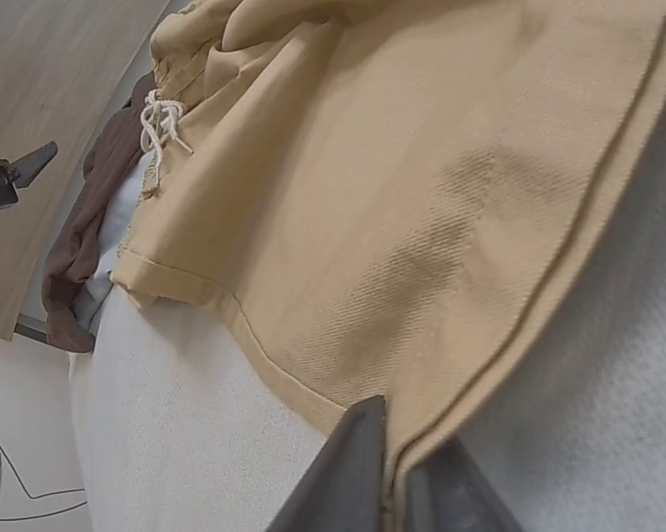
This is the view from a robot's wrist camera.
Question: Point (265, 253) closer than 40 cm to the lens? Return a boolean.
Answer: True

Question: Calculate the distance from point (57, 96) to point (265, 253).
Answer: 97.3 cm.

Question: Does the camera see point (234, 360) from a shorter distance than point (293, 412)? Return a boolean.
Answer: False

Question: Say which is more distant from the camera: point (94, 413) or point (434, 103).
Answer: Point (94, 413).

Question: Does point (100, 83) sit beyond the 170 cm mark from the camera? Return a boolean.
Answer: False

